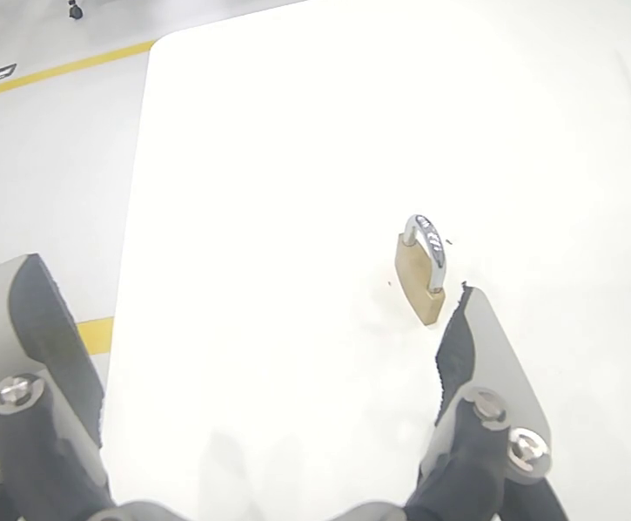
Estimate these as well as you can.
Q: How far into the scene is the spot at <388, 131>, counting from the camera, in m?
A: 0.335 m
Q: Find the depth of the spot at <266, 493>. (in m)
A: 0.203 m
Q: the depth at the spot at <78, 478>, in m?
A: 0.065 m
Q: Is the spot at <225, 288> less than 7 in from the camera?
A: no
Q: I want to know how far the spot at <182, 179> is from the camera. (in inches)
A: 13.0 in
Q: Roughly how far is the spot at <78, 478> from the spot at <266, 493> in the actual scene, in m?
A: 0.160 m
